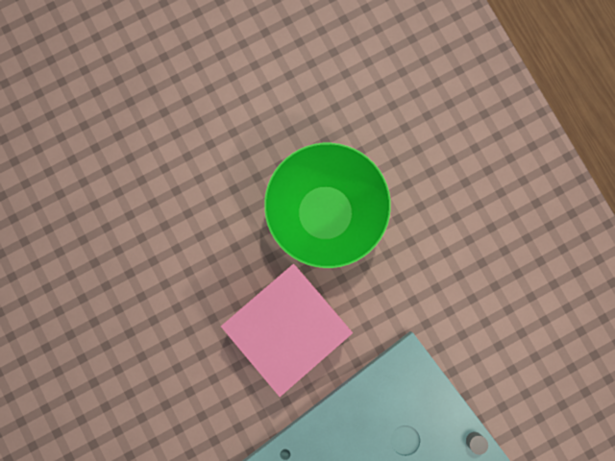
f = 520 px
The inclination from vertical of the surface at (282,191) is 27°.
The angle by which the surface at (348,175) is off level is 60°.
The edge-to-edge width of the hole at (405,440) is 2.5 cm.
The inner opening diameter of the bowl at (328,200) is 9.8 cm.
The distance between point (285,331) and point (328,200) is 12.9 cm.
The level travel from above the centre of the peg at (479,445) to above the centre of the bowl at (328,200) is 23.2 cm.
